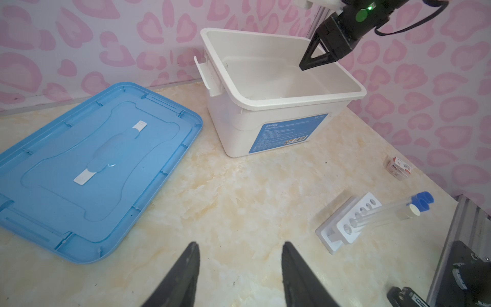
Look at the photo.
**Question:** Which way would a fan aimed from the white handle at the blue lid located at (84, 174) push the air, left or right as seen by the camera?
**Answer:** left

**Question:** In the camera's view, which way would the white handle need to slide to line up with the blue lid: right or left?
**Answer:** left

